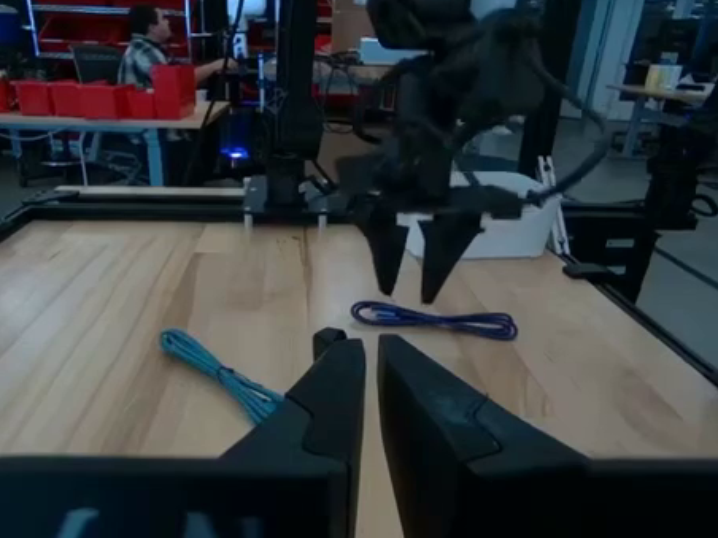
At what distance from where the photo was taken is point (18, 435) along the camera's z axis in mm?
326

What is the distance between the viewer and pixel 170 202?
786 mm

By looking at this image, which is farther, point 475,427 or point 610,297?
point 610,297

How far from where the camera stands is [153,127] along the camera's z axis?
207.5cm

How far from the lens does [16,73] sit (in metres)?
2.08

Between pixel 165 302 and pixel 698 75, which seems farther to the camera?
pixel 698 75

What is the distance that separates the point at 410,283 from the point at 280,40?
1.158 feet

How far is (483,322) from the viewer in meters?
0.50

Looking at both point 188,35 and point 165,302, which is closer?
point 165,302

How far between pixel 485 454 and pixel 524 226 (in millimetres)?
635

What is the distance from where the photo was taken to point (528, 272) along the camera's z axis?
64.1 cm

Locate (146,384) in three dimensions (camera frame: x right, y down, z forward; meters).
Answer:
(-0.164, 0.090, 0.387)

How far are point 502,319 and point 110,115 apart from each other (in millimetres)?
1990

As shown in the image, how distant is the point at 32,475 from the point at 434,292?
43.8 cm

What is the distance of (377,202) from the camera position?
1.581 ft

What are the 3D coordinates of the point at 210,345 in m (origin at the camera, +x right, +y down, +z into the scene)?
(-0.131, 0.067, 0.444)

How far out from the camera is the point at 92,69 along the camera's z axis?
9.832 ft
